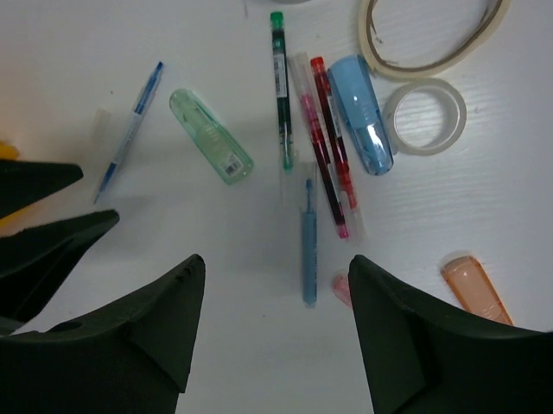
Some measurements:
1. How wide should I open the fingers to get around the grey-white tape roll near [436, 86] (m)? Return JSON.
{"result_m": 0.05}
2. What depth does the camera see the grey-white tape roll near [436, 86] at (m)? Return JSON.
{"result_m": 0.23}
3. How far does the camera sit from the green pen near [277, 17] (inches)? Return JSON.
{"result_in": 9}
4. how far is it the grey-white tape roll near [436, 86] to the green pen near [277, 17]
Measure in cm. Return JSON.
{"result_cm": 12}
